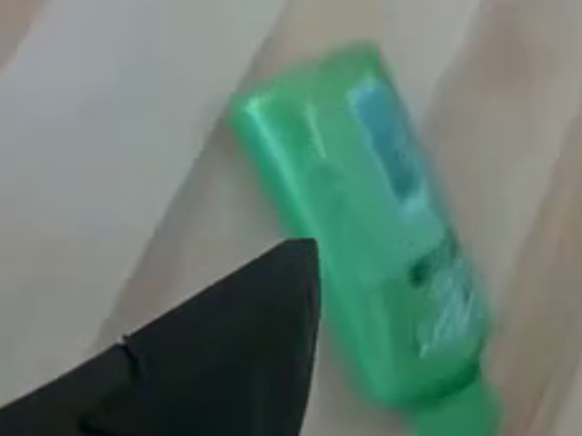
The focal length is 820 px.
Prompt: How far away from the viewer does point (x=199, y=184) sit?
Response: 194 millimetres

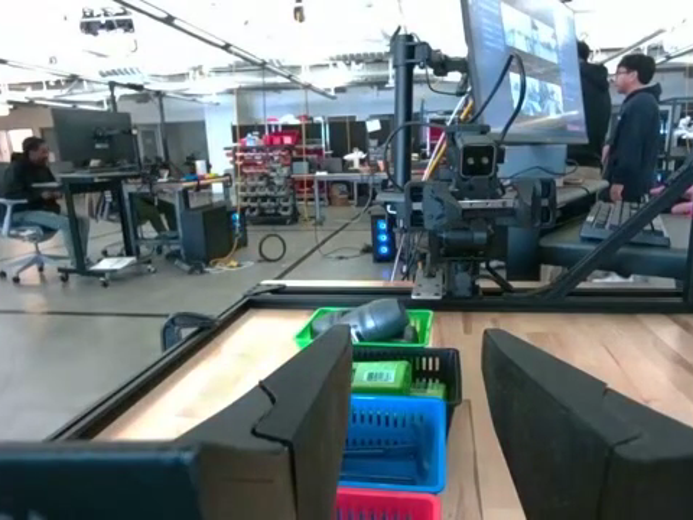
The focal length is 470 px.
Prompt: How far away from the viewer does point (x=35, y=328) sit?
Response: 2899 millimetres

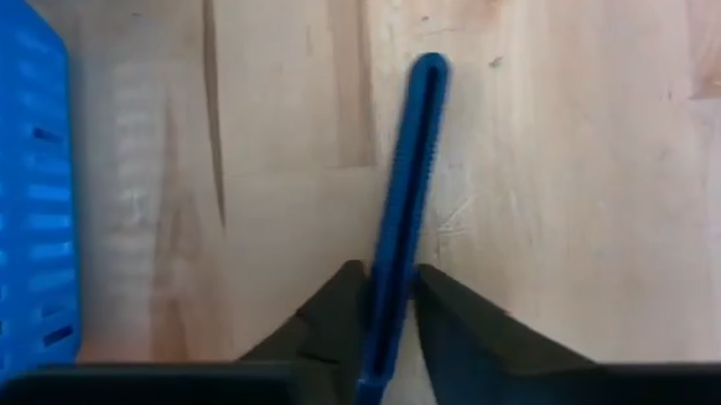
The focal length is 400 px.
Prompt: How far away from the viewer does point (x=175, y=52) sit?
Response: 108 millimetres

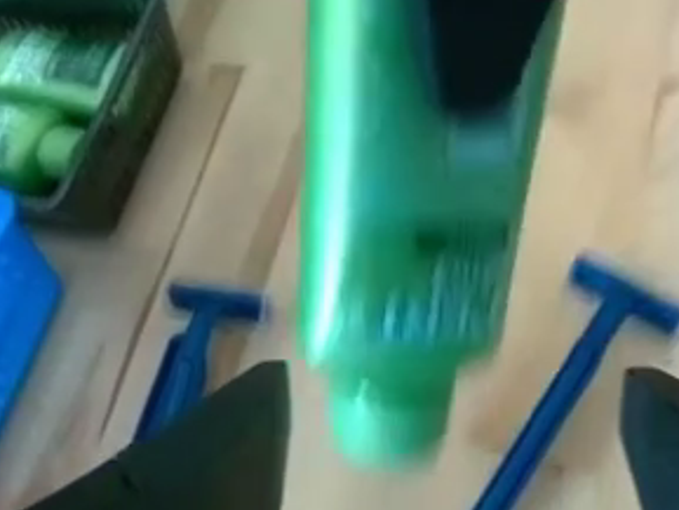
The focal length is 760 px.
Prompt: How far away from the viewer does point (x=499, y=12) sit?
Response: 97 millimetres

